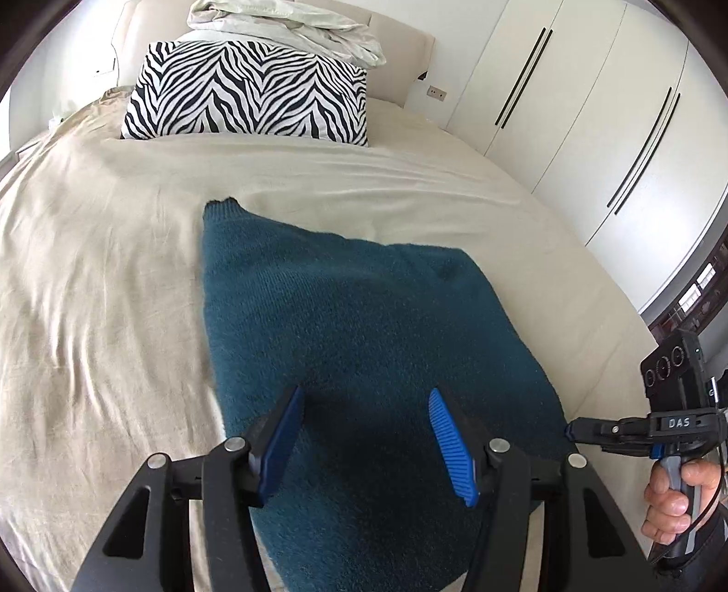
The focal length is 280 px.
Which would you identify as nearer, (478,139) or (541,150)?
(541,150)

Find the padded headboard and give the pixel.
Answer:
[401,40]

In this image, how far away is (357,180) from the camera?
0.43m

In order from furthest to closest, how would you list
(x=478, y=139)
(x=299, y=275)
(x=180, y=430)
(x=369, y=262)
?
(x=478, y=139) > (x=369, y=262) > (x=299, y=275) > (x=180, y=430)

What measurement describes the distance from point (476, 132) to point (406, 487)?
7.584 ft

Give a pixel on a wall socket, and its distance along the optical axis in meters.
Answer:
(437, 92), 1.764 meters

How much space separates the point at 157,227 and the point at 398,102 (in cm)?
203.6

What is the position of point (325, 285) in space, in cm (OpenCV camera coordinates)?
(-2.6, -0.7, 18.7)

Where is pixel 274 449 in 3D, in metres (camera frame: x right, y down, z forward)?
(-0.027, 0.046, 0.074)

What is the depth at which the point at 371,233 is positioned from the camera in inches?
12.80

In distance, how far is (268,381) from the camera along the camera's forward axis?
137mm

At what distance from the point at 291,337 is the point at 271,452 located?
0.09m

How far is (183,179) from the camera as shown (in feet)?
0.98

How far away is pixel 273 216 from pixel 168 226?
11.6 centimetres

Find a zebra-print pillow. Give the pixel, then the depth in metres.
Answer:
(247, 95), 0.450 metres

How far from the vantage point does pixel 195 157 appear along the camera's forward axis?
35.0 cm

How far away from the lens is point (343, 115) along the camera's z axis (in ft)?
1.82

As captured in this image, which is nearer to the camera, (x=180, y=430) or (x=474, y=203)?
(x=180, y=430)

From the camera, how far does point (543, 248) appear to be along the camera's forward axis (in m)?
0.52

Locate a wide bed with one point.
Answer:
(111,282)

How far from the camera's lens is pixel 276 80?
0.47 meters
